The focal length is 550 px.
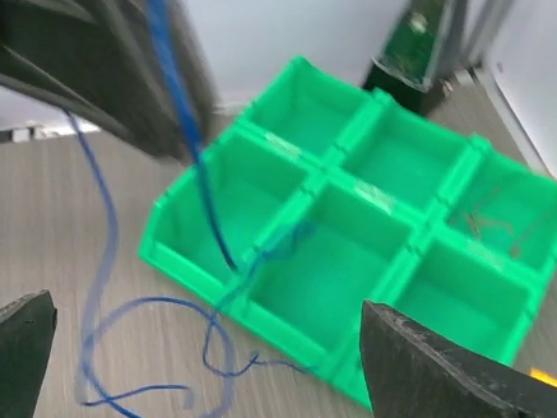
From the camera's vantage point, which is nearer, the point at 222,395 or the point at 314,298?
the point at 222,395

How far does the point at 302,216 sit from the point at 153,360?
21.3cm

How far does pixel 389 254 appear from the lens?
0.621 meters

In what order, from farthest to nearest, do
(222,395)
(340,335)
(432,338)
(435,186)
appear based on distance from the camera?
(435,186)
(340,335)
(222,395)
(432,338)

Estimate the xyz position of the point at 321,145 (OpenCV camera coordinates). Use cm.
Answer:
(5.3, -7.9, 72.2)

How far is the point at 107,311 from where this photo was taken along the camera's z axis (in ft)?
1.888

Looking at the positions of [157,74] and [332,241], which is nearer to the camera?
[157,74]

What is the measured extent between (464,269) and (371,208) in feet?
0.360

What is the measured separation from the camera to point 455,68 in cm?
75.2

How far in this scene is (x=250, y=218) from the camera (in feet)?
2.142

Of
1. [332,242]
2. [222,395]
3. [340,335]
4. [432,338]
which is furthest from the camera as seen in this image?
[332,242]

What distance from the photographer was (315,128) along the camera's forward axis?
73.6 cm

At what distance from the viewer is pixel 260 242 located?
21.54 inches

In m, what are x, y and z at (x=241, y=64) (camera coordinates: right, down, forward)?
(-0.055, -0.204, 0.796)

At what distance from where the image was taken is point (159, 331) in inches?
22.30

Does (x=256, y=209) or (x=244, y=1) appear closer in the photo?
(x=256, y=209)

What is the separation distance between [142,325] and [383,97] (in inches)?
15.07

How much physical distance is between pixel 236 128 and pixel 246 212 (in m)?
0.099

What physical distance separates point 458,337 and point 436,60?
0.325 m

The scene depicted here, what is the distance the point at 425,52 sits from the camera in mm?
691

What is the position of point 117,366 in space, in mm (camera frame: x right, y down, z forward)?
(-165, 161, 541)

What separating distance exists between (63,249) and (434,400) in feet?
1.920

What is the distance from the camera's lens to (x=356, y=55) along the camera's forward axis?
836 millimetres
